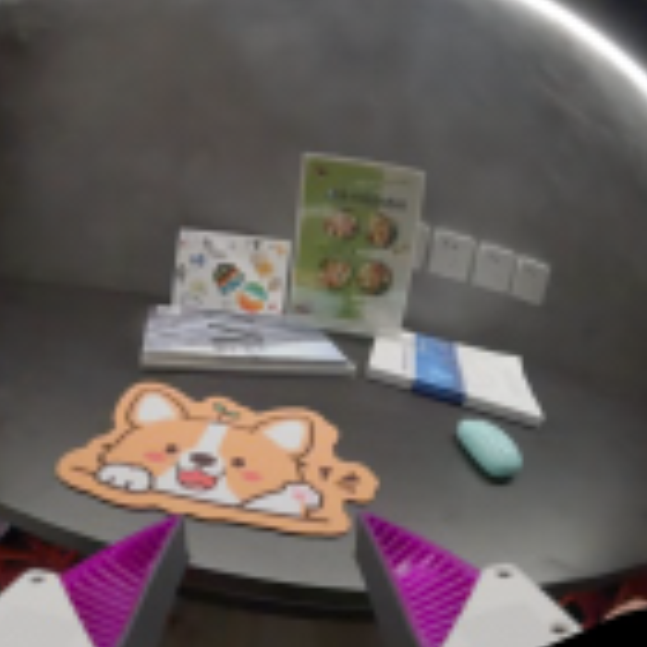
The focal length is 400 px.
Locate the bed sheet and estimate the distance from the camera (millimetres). The camera can't see the bed sheet from here.
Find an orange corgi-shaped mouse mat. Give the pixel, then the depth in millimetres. 219,455, 349 millimeters
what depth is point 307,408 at Roughly 478 millimeters
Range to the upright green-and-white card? Roughly 701 millimeters
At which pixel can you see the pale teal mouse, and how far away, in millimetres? 492,445, 425 millimeters
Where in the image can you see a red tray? I can't spot any red tray.
